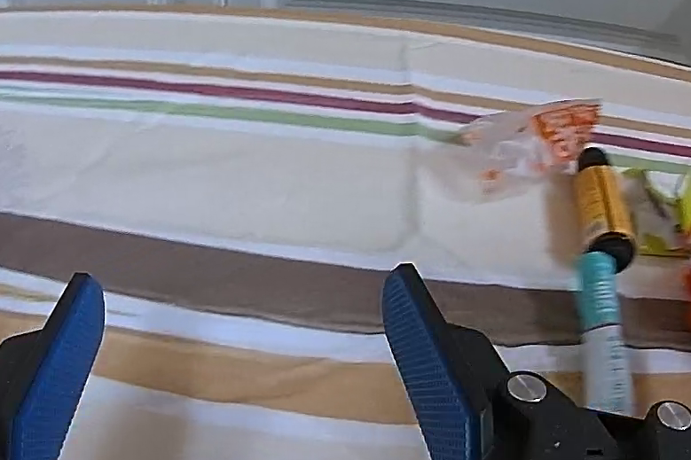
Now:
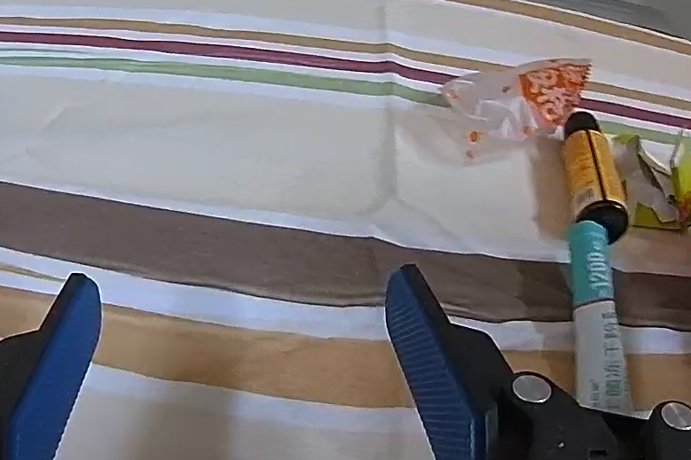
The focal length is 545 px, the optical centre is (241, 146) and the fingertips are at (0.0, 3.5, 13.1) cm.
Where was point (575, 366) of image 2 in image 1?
[583, 385]
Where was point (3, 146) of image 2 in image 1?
[47, 184]
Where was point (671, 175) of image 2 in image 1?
[677, 206]
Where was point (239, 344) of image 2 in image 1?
[270, 367]
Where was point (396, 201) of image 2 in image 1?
[419, 237]
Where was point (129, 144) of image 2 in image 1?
[167, 184]
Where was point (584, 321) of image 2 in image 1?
[592, 344]
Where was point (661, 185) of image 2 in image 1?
[668, 215]
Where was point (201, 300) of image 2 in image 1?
[238, 328]
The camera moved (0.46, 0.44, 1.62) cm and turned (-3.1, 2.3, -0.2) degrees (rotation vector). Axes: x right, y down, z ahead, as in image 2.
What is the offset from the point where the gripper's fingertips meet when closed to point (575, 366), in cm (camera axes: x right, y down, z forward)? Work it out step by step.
Same point in image 1: (583, 385)
Lens distortion: too large to triangulate
Depth by eye ≈ 14.4 cm
Right of the camera ≈ 11.0 cm
Down from the camera ≈ 7.3 cm
Offset = (right, down, depth) − fingertips = (11.0, 7.3, 14.4) − (0.0, 3.5, 13.1) = (11.0, 3.8, 1.3) cm
Between the fingers? no
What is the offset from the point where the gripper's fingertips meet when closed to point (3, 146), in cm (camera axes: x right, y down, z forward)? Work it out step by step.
Same point in image 1: (47, 184)
Lens distortion: too large to triangulate
Depth by eye ≈ 23.0 cm
Right of the camera ≈ -10.7 cm
Down from the camera ≈ 0.0 cm
Offset = (right, down, depth) − fingertips = (-10.7, 0.0, 23.0) − (0.0, 3.5, 13.1) = (-10.7, -3.5, 9.9) cm
Between the fingers? no
